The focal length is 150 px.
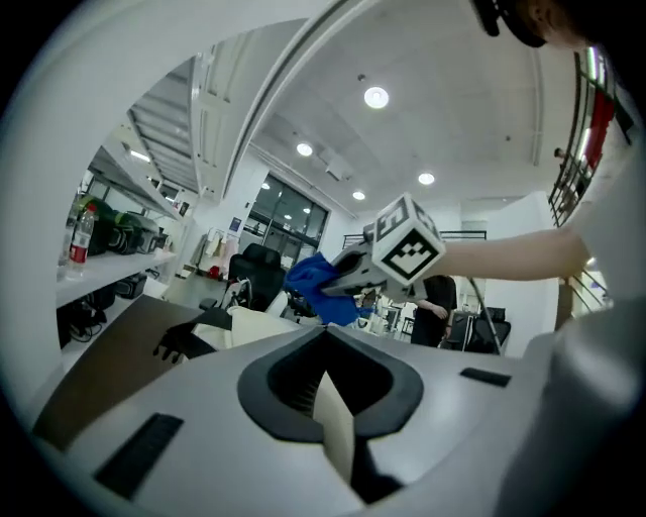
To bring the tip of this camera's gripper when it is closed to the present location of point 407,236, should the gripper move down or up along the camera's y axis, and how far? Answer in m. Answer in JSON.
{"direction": "up", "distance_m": 0.070}

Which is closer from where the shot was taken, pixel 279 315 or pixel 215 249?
pixel 279 315

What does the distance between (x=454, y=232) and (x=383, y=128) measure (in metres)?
4.081

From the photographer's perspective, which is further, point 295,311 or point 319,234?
point 319,234

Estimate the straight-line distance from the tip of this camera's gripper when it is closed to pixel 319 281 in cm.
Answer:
13.3

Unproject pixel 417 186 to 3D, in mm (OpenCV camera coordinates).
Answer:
(3792, -2689, 5234)

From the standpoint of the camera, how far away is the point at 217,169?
2.390 m

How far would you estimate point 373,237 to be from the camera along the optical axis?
0.697ft

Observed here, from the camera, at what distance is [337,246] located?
294.55 inches

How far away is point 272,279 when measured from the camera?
133.3 cm

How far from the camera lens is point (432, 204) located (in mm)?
5093

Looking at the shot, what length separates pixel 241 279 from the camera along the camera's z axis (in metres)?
1.040

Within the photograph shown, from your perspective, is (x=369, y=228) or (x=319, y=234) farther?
(x=319, y=234)

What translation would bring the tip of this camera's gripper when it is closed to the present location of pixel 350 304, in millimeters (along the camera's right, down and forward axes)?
(46, 45, 172)

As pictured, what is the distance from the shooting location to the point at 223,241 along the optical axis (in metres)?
4.341

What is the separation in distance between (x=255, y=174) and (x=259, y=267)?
5.214m

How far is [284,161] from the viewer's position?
17.492 ft

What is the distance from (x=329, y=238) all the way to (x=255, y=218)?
3.407 metres

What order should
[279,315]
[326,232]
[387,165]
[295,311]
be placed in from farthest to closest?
[326,232] > [387,165] > [295,311] > [279,315]

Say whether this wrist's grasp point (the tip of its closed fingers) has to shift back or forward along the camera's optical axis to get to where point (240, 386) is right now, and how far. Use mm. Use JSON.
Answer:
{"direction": "back", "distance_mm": 67}

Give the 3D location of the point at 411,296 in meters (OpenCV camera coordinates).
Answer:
(0.144, 0.070, 0.221)

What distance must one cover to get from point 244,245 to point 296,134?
4500 millimetres

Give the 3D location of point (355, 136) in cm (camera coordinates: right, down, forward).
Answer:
(111.1, -390.7, 430.8)

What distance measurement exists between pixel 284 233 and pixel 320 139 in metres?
3.877

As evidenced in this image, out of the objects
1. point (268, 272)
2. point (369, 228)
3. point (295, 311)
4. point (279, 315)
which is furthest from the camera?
point (295, 311)

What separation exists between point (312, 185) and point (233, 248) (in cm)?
407.5

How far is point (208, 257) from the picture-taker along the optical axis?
4157 millimetres
